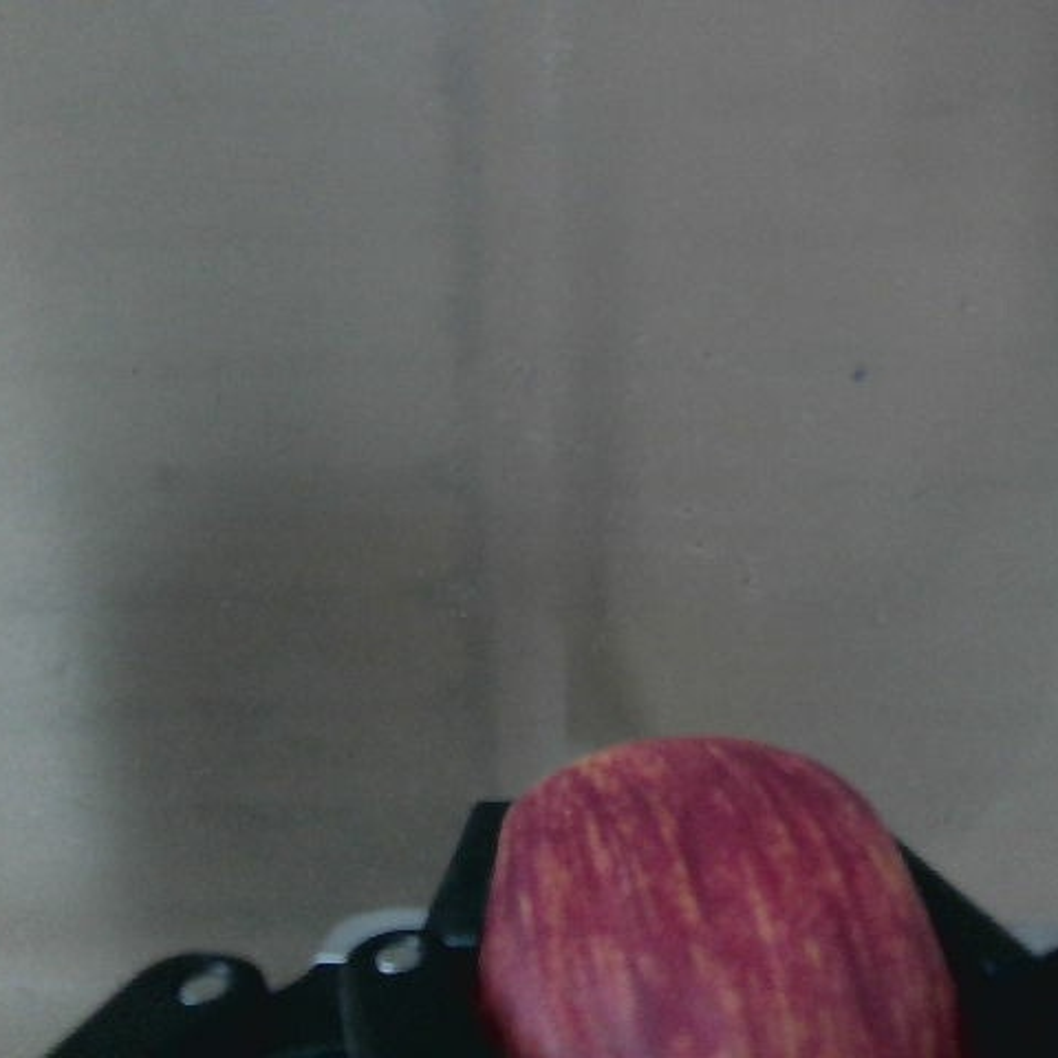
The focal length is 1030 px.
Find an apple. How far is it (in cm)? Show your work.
Location: (702, 898)
Edge pixels: (490, 897), (915, 897)
Size in pixels = 915 − 490 = 425 px
Real size ≈ 4.8 cm
Distance from the camera = focal length × real size / size in pixels = 1030 × 4.8 / 425 = 11.6 cm
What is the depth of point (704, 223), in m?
0.16
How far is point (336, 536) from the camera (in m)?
0.17
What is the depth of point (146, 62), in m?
0.16
